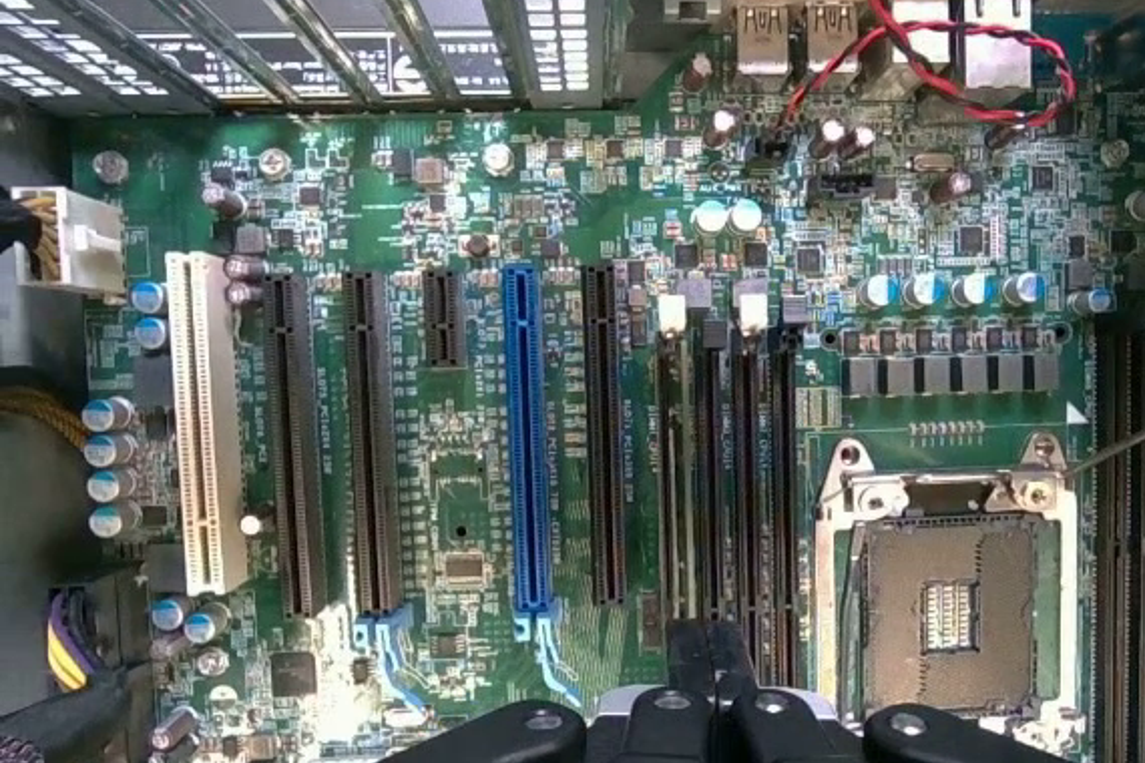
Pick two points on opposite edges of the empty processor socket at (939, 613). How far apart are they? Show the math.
Actual size ≈ 4.9 cm
Edges: (865, 612), (1030, 616)
Apparent size = sqrt((1030 - 865)^2 + (616 - 612)^2) = 165 px
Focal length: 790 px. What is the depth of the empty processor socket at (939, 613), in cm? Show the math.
Distance from the camera = focal length * actual size / apparent size = 790 * 4.9 / 165 = 23.5 cm
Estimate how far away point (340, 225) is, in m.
0.210
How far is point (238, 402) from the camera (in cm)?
20.9
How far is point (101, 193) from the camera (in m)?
0.205
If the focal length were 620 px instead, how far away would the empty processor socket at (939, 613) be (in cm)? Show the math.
Distance from the camera = focal length * actual size / apparent size = 620 * 4.9 / 165 = 18.4 cm
